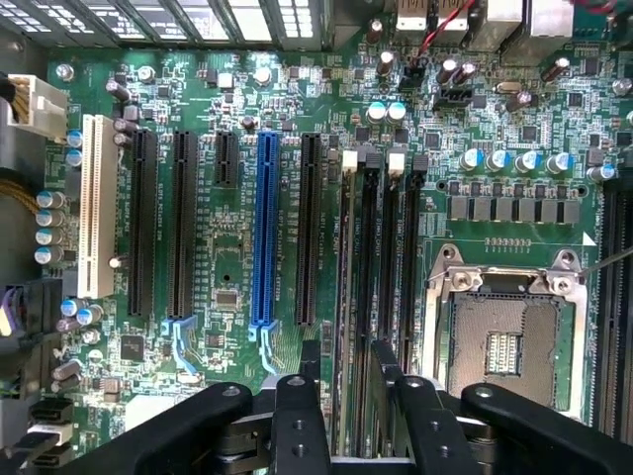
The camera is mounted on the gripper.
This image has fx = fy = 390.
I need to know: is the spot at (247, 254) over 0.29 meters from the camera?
no
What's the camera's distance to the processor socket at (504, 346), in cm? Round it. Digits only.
18
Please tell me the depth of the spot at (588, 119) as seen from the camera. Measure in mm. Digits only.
183
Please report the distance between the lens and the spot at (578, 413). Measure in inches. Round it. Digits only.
7
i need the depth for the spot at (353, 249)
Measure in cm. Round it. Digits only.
19
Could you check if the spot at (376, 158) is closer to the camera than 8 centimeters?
no
